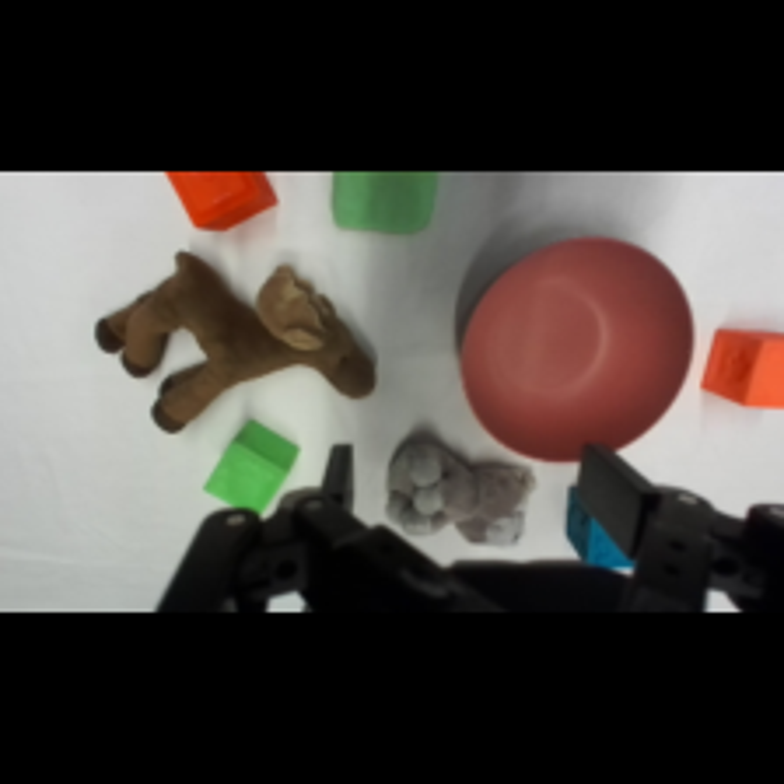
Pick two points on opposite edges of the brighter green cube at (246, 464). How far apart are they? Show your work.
True size ≈ 5.5 cm
Edges: (224, 450), (277, 485)
Size in pixels = √((277 - 224)² + (485 - 450)²) = 64 px
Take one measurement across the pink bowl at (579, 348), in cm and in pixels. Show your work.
True size ≈ 17.7 cm
Edges: (575, 239), (575, 460)
Size in pixels = 460 - 239 = 221 px
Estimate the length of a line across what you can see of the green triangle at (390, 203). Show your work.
True size ≈ 7.5 cm
Edges: (334, 203), (432, 203)
Size in pixels = 432 - 334 = 98 px
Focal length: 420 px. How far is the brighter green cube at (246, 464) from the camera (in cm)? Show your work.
Distance from the camera = focal length · true size / size in pixels = 420 · 5.5 / 64 = 36.1 cm
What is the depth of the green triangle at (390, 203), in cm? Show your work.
Distance from the camera = focal length · true size / size in pixels = 420 · 7.5 / 98 = 32.1 cm
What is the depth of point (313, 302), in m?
0.353
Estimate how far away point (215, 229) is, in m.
0.338
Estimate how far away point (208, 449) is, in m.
0.419
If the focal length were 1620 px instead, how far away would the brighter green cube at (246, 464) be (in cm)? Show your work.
Distance from the camera = focal length · true size / size in pixels = 1620 · 5.5 / 64 = 139.2 cm
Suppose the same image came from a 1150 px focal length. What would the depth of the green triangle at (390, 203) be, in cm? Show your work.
Distance from the camera = focal length · true size / size in pixels = 1150 · 7.5 / 98 = 88.0 cm
